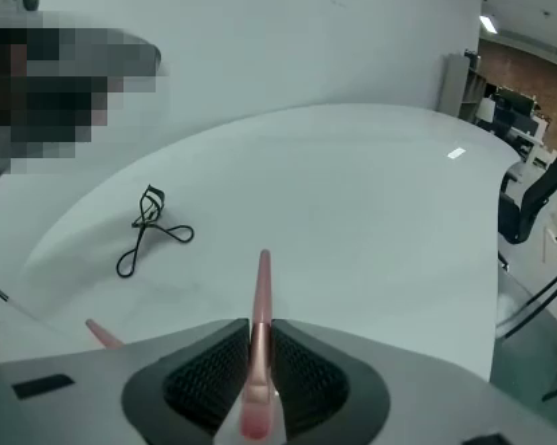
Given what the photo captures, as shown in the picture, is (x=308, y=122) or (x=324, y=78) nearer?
(x=308, y=122)

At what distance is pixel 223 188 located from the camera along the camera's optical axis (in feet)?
0.831

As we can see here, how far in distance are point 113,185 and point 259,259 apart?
0.308m

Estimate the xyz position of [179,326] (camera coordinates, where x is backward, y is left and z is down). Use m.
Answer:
(-0.127, 0.070, 0.075)

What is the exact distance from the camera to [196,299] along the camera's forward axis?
14.3 centimetres

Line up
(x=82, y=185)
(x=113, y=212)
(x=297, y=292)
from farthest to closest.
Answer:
(x=82, y=185) > (x=113, y=212) > (x=297, y=292)

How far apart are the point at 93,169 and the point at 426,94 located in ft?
4.848

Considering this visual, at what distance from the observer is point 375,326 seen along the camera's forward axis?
0.125 m

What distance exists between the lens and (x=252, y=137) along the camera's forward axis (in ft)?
1.262

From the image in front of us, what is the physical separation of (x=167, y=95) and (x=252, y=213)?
0.375 metres

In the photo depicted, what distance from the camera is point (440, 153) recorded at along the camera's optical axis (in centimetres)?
32.4

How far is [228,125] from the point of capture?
0.461m

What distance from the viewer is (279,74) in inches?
18.62

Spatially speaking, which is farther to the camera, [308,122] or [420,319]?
[308,122]

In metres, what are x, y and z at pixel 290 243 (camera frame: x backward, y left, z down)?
(-0.182, -0.011, 0.019)

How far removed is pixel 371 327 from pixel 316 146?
0.953 feet

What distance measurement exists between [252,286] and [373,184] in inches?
7.69

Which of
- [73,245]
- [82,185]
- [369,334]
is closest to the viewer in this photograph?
[369,334]

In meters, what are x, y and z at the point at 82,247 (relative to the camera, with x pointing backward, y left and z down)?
(-0.182, 0.234, 0.031)

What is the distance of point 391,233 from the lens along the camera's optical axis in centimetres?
18.6

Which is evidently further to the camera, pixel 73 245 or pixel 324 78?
pixel 324 78

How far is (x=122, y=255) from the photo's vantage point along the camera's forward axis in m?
0.174

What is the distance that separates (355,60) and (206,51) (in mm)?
496
